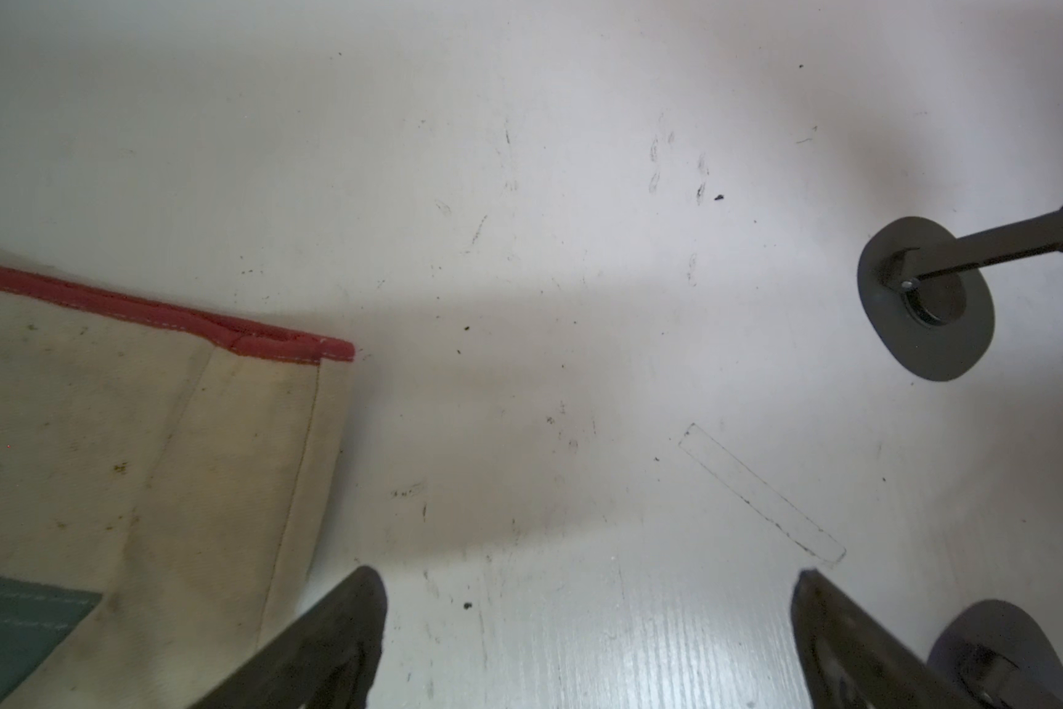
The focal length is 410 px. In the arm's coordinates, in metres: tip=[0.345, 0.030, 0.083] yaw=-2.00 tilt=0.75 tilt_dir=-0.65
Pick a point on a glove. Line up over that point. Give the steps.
Glove: pixel (159, 451)
Where the gripper would land: (554, 541)
Error right in the picture ≈ -0.130 m
Error up in the picture ≈ 0.031 m
Picture right, in the arm's axes = (cos(yaw), sin(yaw)) = (cos(-2.00), sin(-2.00)) = (-0.416, -0.909)
Picture up, in the arm's axes = (-sin(yaw), cos(yaw)) = (0.909, -0.416)
Move = error right × picture right + error up × picture up = -0.130 × (-0.416, -0.909) + 0.031 × (0.909, -0.416) = (0.082, 0.105) m
Target = tip + move = (0.345, 0.030) + (0.082, 0.105) = (0.427, 0.135) m
Length of the move = √(0.082² + 0.105²) = 0.133 m
Lined up to begin with (within 0.02 m)? 0.133 ≥ 0.02, so no
